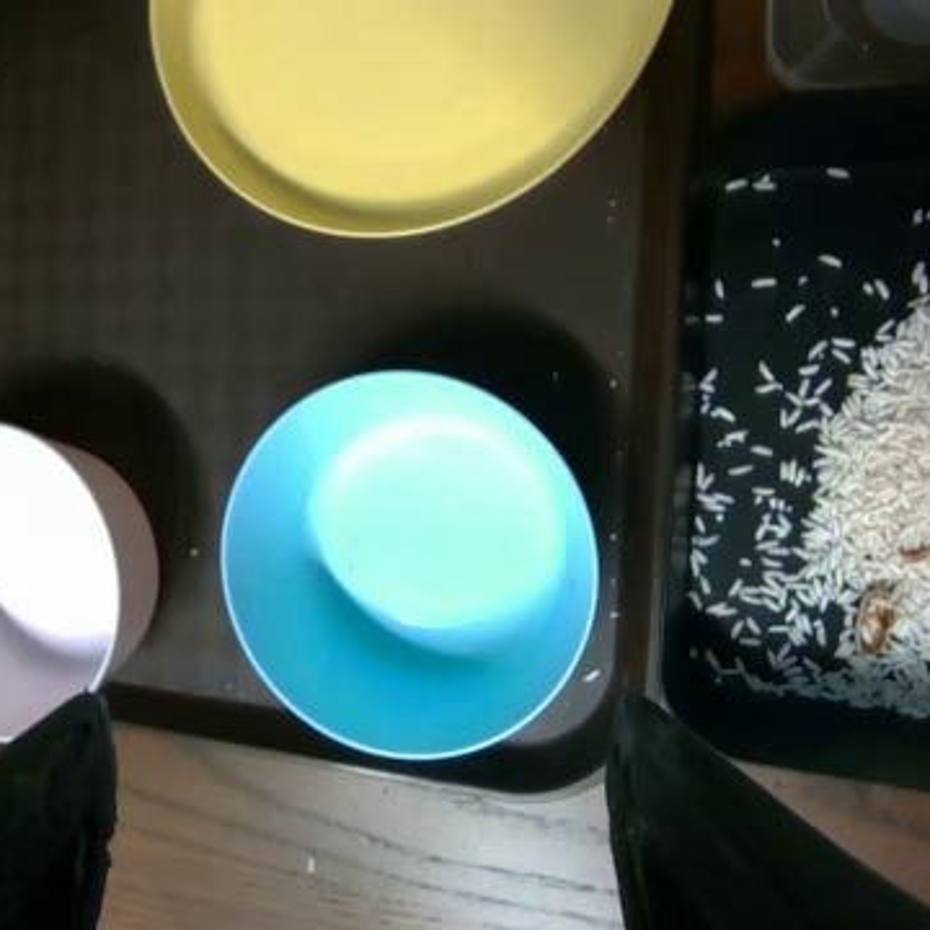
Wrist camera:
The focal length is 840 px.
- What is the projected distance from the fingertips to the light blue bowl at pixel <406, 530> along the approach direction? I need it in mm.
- 191 millimeters.
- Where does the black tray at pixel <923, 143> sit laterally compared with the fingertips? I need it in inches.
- Right by 6.6 inches.
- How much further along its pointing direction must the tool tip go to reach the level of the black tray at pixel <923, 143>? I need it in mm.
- 193 millimeters.
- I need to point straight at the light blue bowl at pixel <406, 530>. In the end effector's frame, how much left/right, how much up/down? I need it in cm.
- Right by 1.8 centimeters; down by 7.6 centimeters.
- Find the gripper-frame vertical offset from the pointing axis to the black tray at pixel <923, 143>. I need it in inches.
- Up by 2.2 inches.
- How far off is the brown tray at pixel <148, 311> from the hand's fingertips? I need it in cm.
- 27.1 centimeters.
